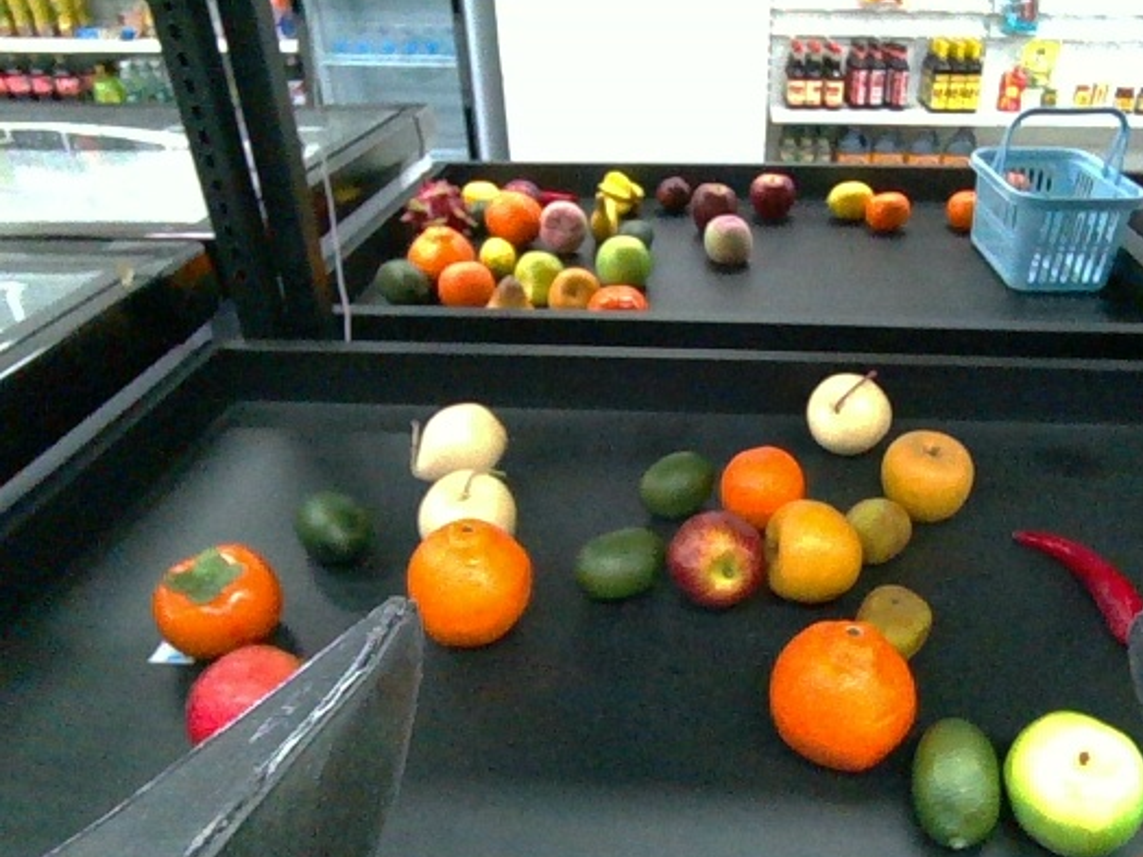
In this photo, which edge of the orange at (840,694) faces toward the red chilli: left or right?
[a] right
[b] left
[a] right

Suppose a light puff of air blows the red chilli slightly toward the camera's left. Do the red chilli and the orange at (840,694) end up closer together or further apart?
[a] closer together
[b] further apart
[a] closer together

